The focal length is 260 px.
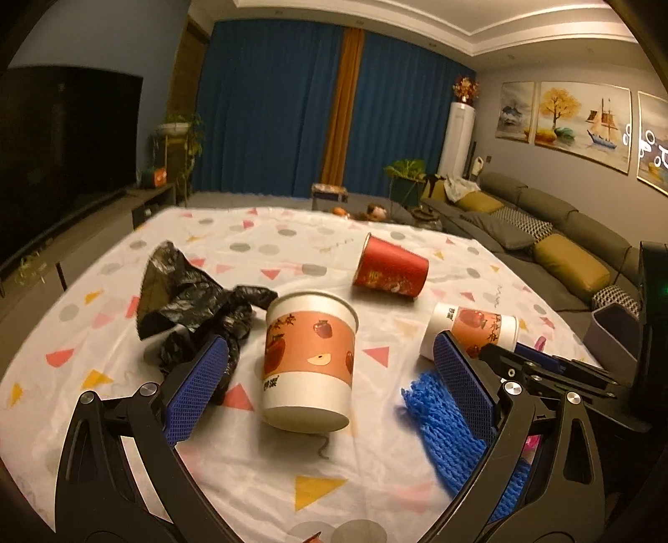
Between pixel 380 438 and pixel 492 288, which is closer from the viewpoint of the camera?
pixel 380 438

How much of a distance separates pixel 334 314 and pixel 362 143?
10.210 feet

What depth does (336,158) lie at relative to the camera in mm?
2893

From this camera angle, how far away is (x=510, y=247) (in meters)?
1.443

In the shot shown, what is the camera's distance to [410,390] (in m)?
0.169

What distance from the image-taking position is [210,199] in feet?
8.723

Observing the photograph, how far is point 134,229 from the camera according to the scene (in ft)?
3.965

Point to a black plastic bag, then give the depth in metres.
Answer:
(192,309), 0.141 metres

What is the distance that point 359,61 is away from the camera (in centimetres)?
233.5

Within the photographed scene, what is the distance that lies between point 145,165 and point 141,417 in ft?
7.672

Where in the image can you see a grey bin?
[614,338]

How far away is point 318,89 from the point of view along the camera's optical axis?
2475mm

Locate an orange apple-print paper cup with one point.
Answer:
(309, 359)

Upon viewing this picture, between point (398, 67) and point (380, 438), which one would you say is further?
point (398, 67)

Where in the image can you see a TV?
(63, 155)

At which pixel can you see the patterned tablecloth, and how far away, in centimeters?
[292, 242], 39.9 centimeters

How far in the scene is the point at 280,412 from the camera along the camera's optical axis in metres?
0.120

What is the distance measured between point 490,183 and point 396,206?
1.850 m

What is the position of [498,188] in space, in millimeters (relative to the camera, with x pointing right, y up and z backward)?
(1765, 820, -2183)

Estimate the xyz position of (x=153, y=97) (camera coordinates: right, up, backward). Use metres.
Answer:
(-1.505, 1.425, -1.380)

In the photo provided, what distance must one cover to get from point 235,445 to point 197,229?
0.366 metres

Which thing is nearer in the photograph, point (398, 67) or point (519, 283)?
point (519, 283)

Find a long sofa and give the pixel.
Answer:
[555,247]
